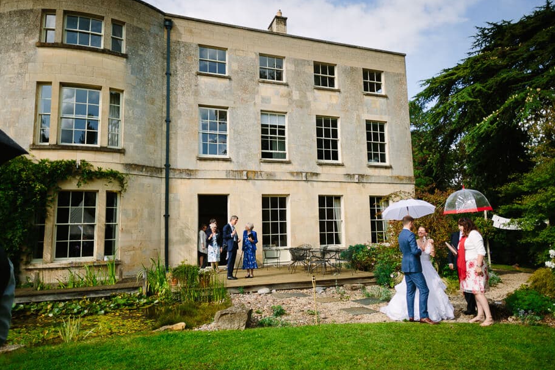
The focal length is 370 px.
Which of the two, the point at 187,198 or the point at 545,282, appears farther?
the point at 187,198

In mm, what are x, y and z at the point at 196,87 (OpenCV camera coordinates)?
(-3279, -3976, 14916)

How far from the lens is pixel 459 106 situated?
53.0 feet

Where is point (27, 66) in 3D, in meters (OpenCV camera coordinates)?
(-8.25, -3.93, 12.30)

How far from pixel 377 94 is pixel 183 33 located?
9349 millimetres

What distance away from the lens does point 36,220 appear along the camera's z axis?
1167 centimetres

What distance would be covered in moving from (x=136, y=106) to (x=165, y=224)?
14.6ft

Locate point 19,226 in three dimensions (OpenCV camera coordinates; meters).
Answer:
(-7.68, 1.24, 11.11)

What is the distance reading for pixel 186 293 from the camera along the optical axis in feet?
30.2

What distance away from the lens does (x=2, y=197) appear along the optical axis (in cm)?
1095

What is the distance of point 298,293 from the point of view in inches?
420

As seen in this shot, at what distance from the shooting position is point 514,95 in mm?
12992

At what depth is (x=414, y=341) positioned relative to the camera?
5.57 metres

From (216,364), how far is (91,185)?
9433 millimetres

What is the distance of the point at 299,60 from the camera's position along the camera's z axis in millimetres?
16780

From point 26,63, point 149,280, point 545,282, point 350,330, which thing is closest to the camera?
point 350,330

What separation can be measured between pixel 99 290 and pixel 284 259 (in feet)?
24.4

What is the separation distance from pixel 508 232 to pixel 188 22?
17485mm

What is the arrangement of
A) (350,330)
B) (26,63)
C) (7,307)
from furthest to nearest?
(26,63) → (350,330) → (7,307)

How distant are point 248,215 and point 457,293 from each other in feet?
26.5

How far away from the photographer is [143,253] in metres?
13.0

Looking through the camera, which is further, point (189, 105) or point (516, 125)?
point (516, 125)

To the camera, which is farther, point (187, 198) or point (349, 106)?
point (349, 106)
